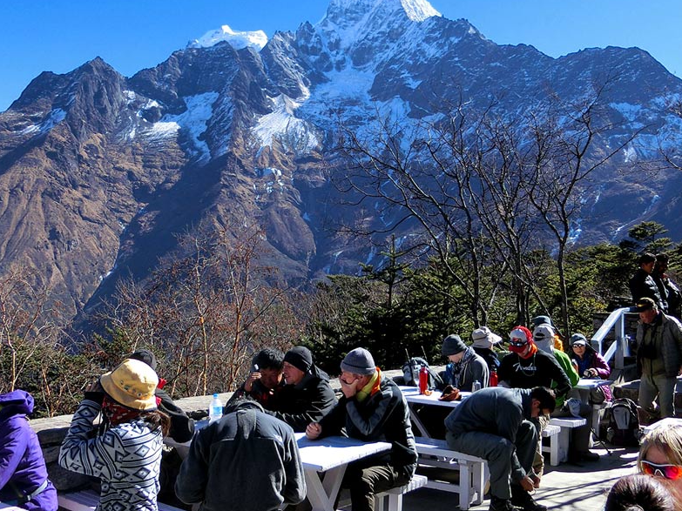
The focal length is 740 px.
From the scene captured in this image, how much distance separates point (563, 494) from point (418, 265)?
14098 millimetres

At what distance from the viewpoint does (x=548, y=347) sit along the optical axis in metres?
7.27

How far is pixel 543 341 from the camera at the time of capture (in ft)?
24.3

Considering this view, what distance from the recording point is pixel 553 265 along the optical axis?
59.7 feet

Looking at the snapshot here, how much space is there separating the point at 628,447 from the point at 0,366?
15.8 meters

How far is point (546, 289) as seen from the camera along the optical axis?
16327 millimetres

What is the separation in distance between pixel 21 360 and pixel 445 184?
11.2 meters

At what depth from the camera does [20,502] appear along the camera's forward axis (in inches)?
136

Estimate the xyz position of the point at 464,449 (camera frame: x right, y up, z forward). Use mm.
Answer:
(902, -1414, 5331)

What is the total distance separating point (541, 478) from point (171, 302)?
20070 millimetres

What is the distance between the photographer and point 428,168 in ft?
53.9

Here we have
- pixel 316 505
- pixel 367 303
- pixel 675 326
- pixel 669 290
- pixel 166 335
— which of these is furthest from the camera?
pixel 166 335

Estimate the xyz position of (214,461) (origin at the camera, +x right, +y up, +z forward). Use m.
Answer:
(-0.59, -0.96, 3.45)

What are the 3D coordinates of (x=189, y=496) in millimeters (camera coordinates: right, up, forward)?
(-722, -1152, 3541)

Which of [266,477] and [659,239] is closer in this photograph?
[266,477]

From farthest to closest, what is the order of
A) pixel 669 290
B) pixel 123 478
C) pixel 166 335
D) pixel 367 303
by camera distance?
pixel 166 335, pixel 367 303, pixel 669 290, pixel 123 478

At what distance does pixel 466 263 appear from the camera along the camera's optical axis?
657 inches

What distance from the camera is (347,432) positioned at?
4.73m

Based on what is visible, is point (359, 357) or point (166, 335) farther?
point (166, 335)

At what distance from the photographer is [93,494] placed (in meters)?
4.74

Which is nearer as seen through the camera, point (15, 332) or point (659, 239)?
point (15, 332)

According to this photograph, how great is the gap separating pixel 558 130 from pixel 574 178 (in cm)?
139

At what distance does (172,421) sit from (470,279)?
39.2ft
